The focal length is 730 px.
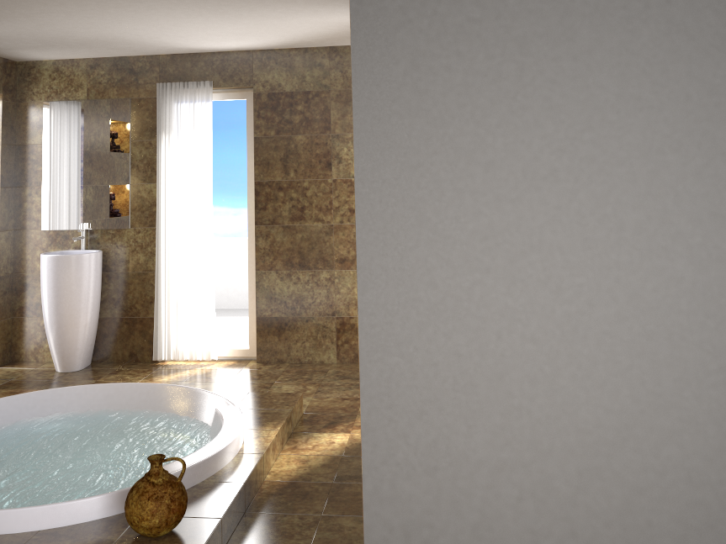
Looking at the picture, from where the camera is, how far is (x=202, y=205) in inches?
231

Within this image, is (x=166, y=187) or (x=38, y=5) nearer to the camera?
(x=38, y=5)

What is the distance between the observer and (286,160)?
578 centimetres

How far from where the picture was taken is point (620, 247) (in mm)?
1874

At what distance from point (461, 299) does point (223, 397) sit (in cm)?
273

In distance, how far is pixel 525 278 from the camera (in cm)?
191

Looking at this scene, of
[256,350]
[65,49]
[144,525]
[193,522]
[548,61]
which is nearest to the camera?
[548,61]

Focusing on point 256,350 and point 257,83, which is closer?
point 257,83

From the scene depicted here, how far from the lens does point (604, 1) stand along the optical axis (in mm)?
1794

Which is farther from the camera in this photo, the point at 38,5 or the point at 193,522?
the point at 38,5

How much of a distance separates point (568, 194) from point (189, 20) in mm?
3480

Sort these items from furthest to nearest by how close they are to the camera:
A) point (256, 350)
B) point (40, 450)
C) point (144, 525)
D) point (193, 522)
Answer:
point (256, 350)
point (40, 450)
point (193, 522)
point (144, 525)

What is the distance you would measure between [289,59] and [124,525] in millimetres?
3736

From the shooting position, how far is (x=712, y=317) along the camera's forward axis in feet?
6.14

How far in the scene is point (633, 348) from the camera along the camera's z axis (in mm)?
1903

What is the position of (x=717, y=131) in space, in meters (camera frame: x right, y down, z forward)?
(0.89, -0.35, 1.81)

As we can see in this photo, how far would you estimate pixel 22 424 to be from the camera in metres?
4.39

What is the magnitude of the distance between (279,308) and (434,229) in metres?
4.12

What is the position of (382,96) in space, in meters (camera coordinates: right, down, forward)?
(0.05, -0.46, 1.89)

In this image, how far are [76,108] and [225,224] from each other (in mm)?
14948

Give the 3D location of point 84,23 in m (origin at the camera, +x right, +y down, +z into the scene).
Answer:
(-1.86, -1.62, 4.57)

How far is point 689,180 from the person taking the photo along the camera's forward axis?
1.83 metres

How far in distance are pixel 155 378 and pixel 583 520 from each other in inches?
165
